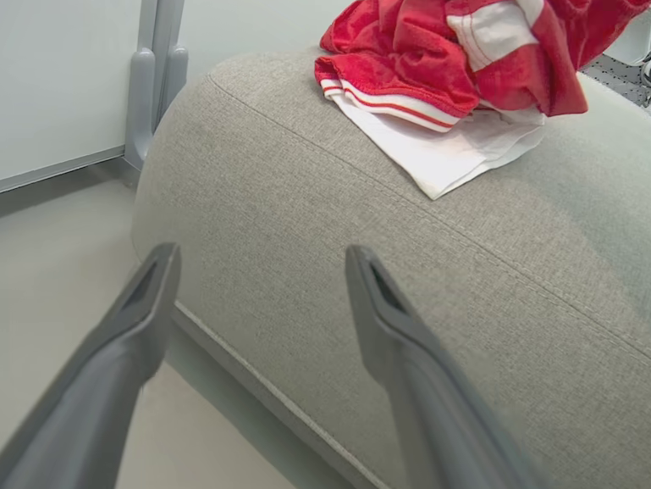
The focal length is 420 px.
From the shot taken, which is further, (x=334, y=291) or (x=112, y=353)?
(x=334, y=291)

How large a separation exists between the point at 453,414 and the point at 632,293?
270 mm

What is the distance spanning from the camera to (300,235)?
302mm

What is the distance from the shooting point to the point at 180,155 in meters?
0.338

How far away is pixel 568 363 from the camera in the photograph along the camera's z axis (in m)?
0.267

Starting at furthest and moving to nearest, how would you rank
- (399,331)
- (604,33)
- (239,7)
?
(239,7) → (604,33) → (399,331)

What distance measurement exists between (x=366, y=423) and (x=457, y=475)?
0.294 m

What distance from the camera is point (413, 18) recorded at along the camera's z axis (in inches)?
11.99

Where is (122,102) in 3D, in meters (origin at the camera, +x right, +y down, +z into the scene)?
(-0.302, -0.216, 0.572)

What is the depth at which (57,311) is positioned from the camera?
45.4 cm

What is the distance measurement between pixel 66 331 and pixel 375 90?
1.389ft

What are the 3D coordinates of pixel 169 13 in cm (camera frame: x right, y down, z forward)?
(-22.3, -33.7, 55.8)

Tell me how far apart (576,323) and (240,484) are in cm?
33.8

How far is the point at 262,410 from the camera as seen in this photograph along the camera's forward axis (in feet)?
1.580

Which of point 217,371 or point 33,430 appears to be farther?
point 217,371

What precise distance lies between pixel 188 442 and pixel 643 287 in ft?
1.336

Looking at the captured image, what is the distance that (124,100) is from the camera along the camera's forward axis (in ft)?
1.882

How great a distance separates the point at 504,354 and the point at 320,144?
183 mm

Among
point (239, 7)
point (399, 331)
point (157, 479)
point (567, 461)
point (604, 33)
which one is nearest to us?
point (399, 331)

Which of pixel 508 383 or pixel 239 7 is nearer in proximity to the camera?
pixel 508 383

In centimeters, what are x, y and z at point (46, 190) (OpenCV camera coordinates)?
(-43.7, -8.6, 58.1)

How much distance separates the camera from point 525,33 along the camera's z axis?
0.944 feet

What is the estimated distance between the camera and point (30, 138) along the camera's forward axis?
0.471m
